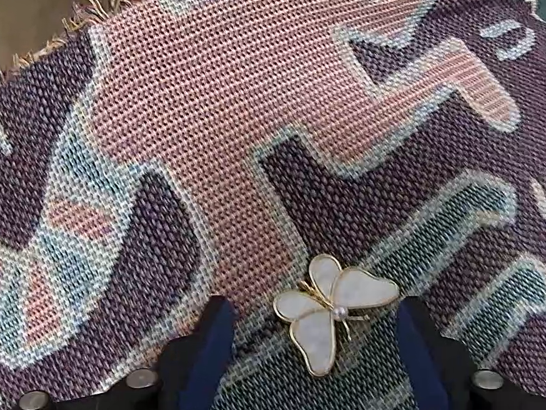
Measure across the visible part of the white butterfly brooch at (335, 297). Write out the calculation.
Real span ≈ 3.4 cm
Edge pixels: (294, 343), (362, 269)
Apparent span = √((362 - 294)² + (343 - 269)²) = 100 px
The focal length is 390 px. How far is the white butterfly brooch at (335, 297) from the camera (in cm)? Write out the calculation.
Depth = focal length × real span / apparent span = 390 × 3.4 / 100 = 13.3 cm
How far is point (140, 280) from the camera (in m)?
0.12
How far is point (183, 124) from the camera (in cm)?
13.6
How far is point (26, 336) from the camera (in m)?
0.11
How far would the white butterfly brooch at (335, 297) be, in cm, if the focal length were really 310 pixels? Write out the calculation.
Depth = focal length × real span / apparent span = 310 × 3.4 / 100 = 10.5 cm
